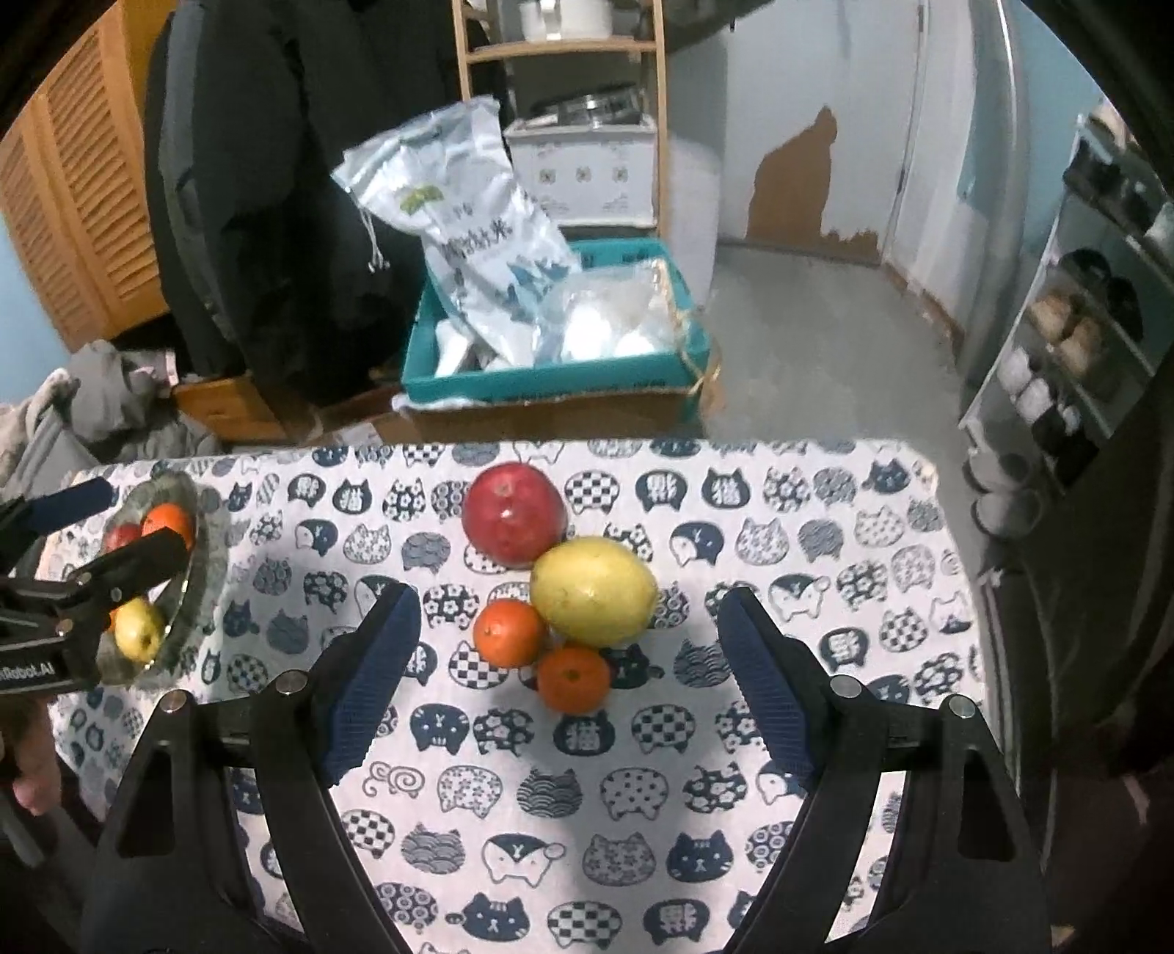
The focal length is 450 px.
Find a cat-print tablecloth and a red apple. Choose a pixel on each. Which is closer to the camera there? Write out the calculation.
Cat-print tablecloth: pixel (659, 792), depth ≈ 22.7 cm
Red apple: pixel (514, 519), depth ≈ 28.6 cm
Depths: 22.7 < 28.6
Answer: cat-print tablecloth
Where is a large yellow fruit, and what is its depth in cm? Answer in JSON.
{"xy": [594, 591], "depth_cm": 25.7}
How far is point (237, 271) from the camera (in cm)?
43.5
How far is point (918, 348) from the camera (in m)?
1.03
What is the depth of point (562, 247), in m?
0.58
